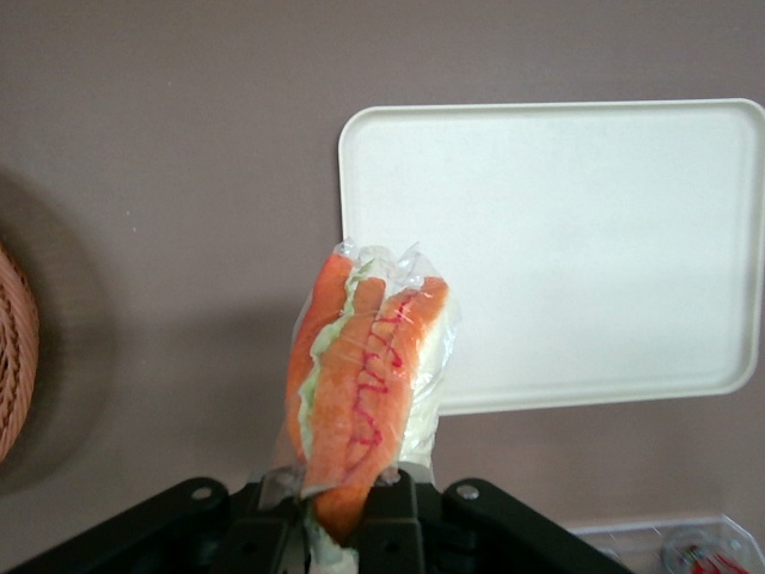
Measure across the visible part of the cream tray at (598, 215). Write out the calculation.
True size: about 27.1 cm
Edges: (550, 104), (557, 407)
Apparent size = sqrt((557 - 550)^2 + (407 - 104)^2) = 303 px
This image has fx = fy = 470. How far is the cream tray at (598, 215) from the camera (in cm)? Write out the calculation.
Distance = focal length * true size / apparent size = 470 * 27.1 / 303 = 42.0 cm
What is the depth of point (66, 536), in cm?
41.6
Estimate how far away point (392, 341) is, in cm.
14.3
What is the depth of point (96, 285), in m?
0.387
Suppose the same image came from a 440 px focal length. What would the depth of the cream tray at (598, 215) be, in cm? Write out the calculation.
Distance = focal length * true size / apparent size = 440 * 27.1 / 303 = 39.4 cm
